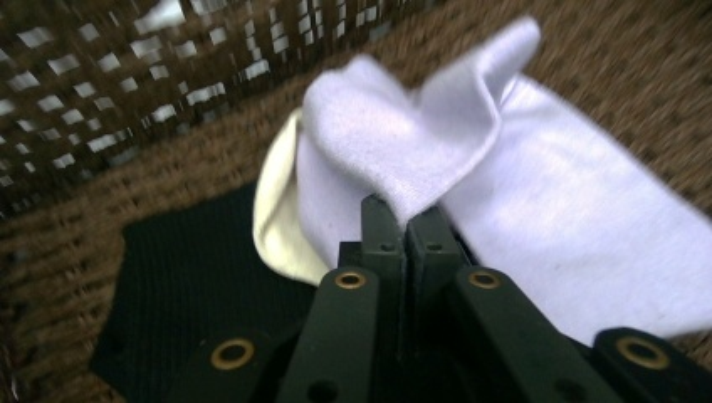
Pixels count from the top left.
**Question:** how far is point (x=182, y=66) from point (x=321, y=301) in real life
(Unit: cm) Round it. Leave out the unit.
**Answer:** 14

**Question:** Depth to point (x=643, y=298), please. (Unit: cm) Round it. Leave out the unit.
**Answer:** 9

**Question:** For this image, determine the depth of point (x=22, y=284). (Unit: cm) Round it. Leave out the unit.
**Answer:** 16

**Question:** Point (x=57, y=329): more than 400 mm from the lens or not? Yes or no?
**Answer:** no

